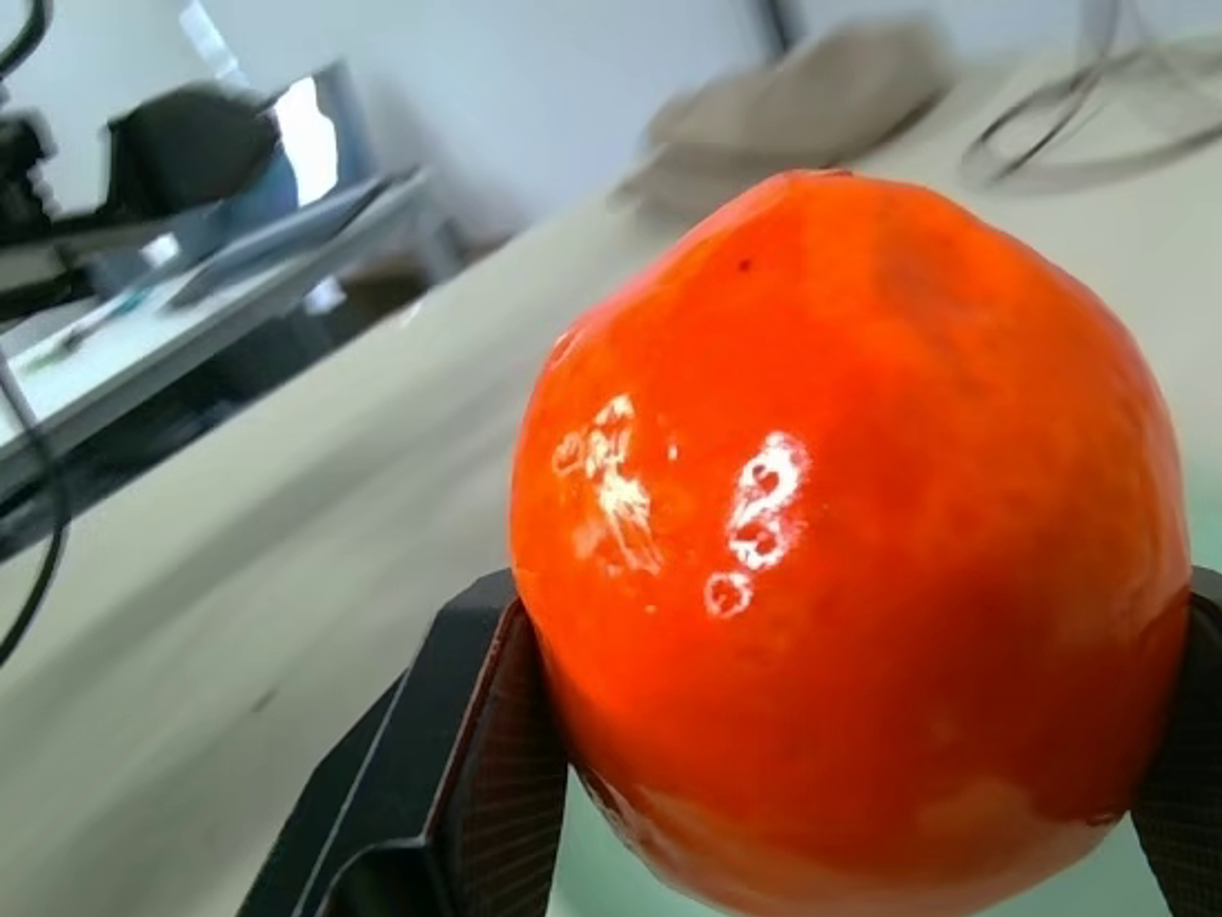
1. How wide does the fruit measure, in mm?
54 mm or so.
